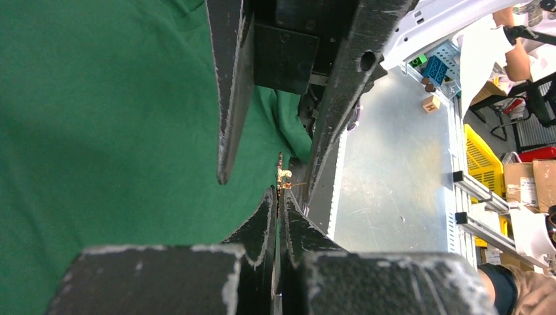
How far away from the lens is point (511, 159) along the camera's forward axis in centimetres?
246.3

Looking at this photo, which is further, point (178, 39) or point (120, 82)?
point (178, 39)

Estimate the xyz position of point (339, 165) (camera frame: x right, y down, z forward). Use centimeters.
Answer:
(10.3, 1.2, 51.6)

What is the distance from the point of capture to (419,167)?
2.166ft

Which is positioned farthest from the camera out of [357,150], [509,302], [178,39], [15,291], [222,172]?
[509,302]

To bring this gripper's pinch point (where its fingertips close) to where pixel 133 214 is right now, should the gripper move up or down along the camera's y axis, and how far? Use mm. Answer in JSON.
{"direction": "down", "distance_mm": 44}

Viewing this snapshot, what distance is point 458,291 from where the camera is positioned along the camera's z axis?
0.03 meters

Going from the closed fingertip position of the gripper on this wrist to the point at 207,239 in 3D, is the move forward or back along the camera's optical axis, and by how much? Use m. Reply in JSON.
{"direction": "forward", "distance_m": 0.202}

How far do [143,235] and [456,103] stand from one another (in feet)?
3.03

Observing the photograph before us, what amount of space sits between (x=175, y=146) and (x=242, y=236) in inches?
12.00

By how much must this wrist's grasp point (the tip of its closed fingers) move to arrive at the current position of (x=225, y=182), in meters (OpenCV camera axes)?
(-0.031, -0.005, 0.012)

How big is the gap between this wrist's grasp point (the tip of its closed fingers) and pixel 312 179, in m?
0.02

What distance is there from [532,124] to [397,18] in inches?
174.62

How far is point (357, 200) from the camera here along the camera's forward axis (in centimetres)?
51.6

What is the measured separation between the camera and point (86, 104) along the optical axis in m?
0.32

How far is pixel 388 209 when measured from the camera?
1.831 feet

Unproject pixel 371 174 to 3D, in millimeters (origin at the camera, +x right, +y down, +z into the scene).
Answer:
(175, 31, 559)

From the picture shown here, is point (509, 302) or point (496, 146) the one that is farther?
point (496, 146)

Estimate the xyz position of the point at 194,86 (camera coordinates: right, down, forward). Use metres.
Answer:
(-0.124, -0.100, 0.397)

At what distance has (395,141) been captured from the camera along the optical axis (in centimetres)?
63.7

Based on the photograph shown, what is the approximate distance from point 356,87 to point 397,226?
492mm

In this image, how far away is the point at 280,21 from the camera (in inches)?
6.12

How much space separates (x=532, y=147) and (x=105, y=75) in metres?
4.38

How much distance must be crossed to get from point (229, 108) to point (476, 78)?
0.92 meters

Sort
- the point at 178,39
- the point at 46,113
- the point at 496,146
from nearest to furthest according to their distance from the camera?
the point at 46,113
the point at 178,39
the point at 496,146

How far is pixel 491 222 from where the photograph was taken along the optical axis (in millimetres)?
772

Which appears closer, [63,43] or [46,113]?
[46,113]
